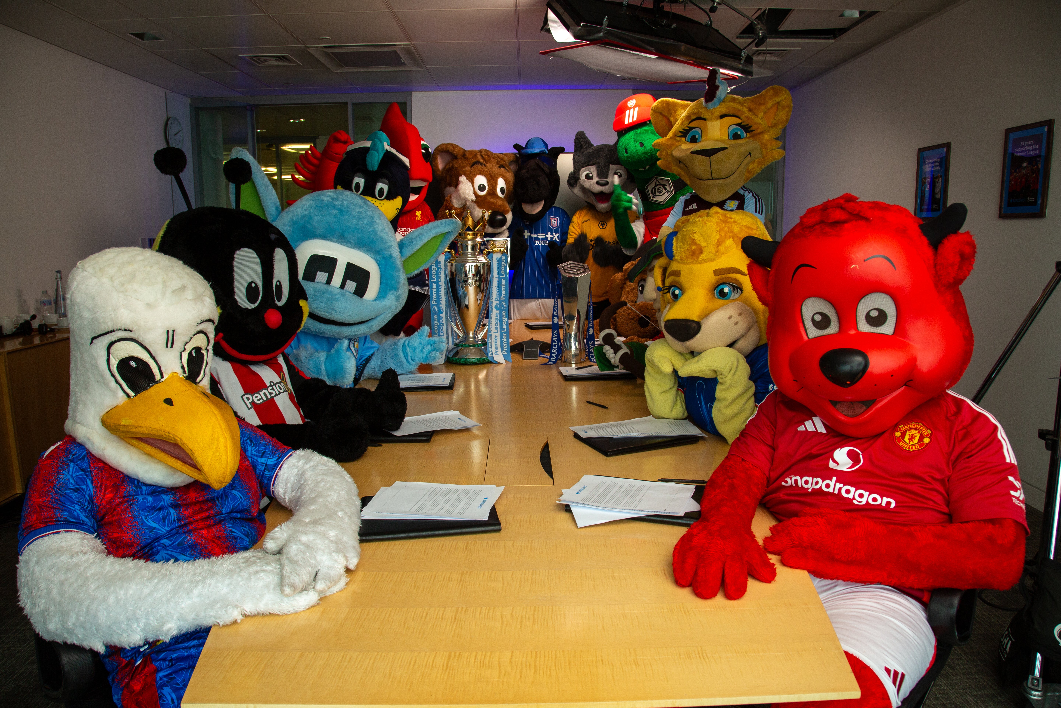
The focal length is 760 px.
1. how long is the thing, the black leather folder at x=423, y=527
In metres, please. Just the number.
0.34
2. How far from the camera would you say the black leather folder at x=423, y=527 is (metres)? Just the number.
1.86
